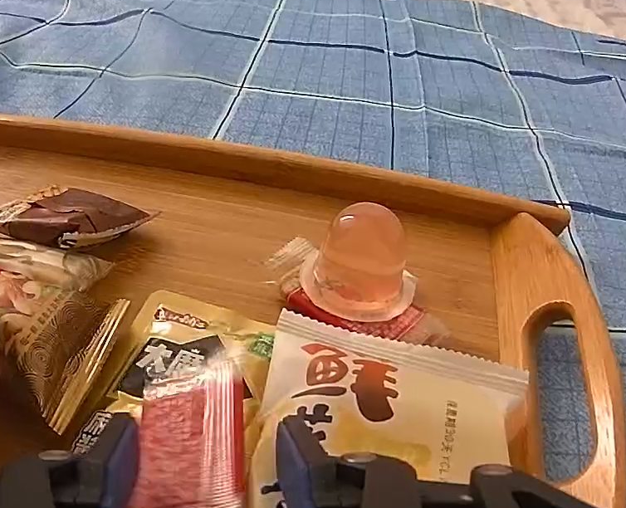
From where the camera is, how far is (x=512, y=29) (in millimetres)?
591

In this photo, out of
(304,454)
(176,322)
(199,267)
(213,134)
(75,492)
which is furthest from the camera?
(213,134)

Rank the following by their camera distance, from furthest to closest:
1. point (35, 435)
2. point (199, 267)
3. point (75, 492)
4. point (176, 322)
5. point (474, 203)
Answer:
point (474, 203) > point (199, 267) > point (176, 322) > point (35, 435) > point (75, 492)

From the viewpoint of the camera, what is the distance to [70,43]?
47.0cm

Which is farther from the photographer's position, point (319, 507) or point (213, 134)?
point (213, 134)

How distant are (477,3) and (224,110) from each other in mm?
395

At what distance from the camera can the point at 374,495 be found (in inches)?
3.30

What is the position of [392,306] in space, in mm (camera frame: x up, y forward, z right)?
(-20, 242, 31)

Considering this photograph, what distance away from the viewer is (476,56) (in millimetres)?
519

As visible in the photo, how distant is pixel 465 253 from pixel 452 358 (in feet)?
0.313

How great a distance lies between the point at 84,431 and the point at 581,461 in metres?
0.167

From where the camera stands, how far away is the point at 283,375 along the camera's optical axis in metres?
0.194

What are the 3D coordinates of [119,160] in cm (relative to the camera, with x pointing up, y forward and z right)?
(5.0, 31.6, -10.1)

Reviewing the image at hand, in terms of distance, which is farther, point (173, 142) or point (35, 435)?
point (173, 142)

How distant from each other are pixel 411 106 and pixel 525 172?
0.316 feet

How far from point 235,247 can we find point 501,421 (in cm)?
14.2

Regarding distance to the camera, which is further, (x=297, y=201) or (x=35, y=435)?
(x=297, y=201)

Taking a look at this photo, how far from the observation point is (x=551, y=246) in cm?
26.6

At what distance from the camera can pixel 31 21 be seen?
50.6 centimetres

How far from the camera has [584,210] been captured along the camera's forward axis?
1.135ft

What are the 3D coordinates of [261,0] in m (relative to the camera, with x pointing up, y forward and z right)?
(0.260, 0.597, -0.046)

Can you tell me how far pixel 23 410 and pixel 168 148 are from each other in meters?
0.165

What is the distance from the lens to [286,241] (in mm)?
280
